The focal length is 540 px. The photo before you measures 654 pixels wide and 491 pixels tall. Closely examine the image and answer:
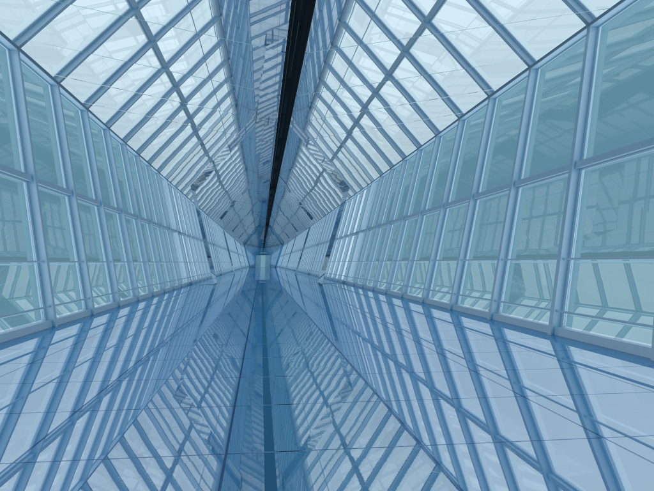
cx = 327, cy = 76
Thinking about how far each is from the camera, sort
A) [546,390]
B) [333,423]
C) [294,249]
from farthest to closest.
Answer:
[294,249]
[546,390]
[333,423]

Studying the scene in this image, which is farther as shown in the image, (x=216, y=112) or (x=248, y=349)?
(x=216, y=112)

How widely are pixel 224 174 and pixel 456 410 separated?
54.6 ft

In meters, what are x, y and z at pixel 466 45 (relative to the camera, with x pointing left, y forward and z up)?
(-2.16, 8.36, 0.48)

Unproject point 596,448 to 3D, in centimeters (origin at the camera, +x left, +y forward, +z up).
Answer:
(-138, 276, -190)

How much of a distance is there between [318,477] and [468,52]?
23.1 feet

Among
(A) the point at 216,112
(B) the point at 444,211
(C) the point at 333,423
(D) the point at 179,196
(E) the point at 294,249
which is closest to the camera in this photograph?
(C) the point at 333,423

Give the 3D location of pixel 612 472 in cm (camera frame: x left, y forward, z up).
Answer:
(-129, 245, -179)

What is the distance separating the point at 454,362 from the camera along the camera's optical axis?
512cm

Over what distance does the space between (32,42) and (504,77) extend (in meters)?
8.69

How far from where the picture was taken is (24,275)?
80.9 ft

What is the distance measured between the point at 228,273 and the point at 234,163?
92.9 ft

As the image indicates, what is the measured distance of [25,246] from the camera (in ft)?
83.5

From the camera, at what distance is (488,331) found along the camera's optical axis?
7392 millimetres

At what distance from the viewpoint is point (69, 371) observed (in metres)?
4.78

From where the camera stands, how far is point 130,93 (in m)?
10.9

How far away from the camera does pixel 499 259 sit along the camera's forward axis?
9.23m

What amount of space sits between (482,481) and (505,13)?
19.3 feet

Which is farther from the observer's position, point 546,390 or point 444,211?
point 444,211

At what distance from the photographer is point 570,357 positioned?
17.6 ft

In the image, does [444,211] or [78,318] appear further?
[444,211]

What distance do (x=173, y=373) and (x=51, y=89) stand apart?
8229 millimetres

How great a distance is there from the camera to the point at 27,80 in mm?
33850
